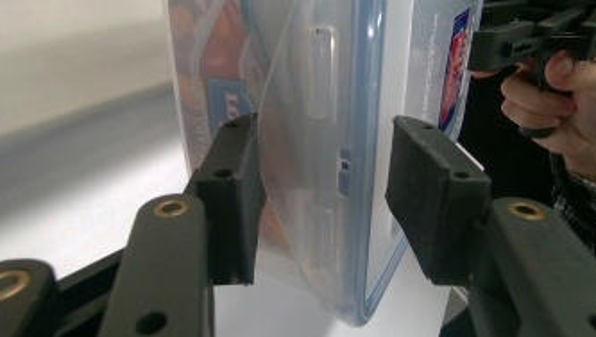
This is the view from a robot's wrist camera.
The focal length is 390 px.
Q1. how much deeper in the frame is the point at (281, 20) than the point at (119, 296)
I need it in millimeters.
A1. about 57 millimeters

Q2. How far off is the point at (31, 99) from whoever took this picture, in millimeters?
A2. about 230 millimeters

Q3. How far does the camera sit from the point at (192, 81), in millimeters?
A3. about 153 millimeters

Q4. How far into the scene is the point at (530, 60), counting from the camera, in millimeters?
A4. about 280 millimeters

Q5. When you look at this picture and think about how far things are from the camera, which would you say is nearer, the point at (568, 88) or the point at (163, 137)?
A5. the point at (568, 88)

